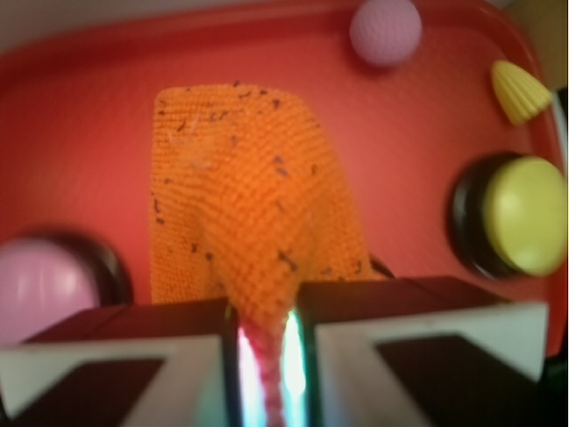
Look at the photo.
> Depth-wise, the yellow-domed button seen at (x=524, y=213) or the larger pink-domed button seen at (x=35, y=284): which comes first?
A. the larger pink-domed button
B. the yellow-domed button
A
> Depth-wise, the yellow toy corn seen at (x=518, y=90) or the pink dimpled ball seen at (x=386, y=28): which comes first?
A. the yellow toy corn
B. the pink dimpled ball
B
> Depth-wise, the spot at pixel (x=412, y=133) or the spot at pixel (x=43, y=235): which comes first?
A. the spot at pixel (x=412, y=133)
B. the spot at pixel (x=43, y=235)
B
